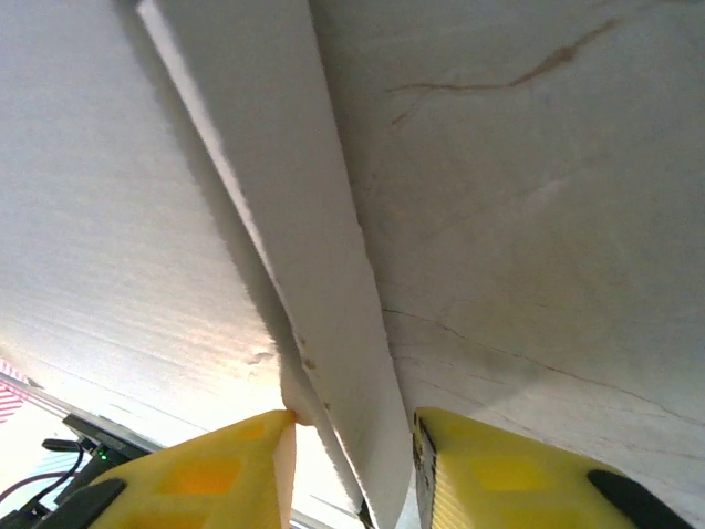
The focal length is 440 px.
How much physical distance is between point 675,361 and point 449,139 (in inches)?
2.10

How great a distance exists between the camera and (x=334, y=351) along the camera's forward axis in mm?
84

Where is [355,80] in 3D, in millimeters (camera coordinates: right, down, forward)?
(0, -28, 66)

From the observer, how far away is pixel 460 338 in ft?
0.31

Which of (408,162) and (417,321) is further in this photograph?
(417,321)

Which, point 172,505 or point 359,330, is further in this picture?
point 359,330

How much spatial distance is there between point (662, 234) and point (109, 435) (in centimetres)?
50.4

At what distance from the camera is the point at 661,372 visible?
0.08m

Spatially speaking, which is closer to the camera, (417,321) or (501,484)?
(501,484)

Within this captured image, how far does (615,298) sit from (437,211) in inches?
1.26

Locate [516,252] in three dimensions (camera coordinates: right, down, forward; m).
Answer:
(0.028, -0.002, 0.074)

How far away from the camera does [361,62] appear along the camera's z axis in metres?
0.06

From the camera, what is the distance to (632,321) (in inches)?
2.83

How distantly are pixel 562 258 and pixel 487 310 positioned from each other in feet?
0.06

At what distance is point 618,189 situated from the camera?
5.9 centimetres

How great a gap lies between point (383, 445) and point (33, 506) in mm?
442

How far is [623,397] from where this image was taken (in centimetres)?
8.4

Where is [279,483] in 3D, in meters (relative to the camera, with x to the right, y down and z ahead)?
(-0.013, 0.037, 0.074)

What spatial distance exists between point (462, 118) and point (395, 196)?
0.02 metres

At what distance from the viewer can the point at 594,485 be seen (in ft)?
0.20

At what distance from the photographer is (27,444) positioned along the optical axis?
61.6cm
